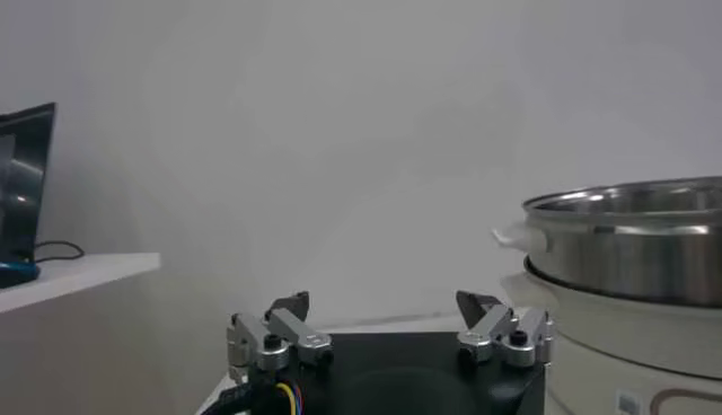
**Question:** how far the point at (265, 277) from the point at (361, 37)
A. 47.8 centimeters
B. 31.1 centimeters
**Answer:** A

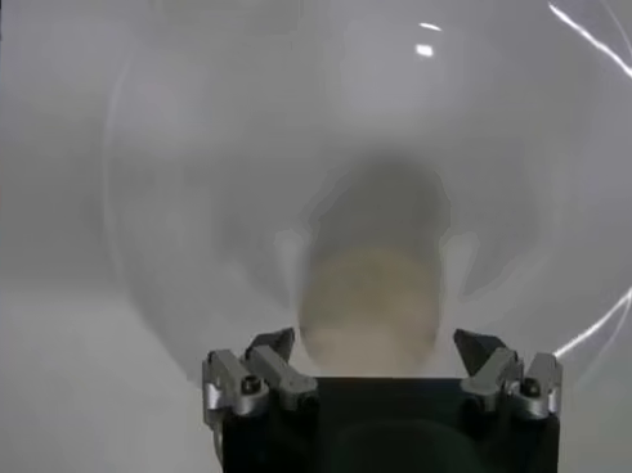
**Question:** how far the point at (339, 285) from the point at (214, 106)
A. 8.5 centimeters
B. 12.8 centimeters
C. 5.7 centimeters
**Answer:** B

